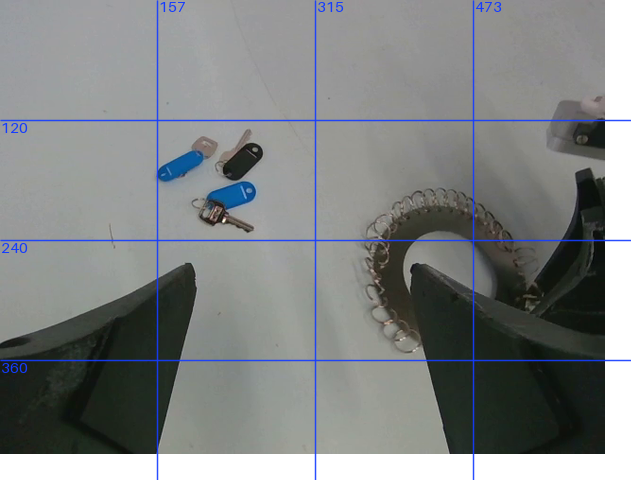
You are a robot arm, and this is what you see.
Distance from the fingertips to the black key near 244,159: 24.3 cm.
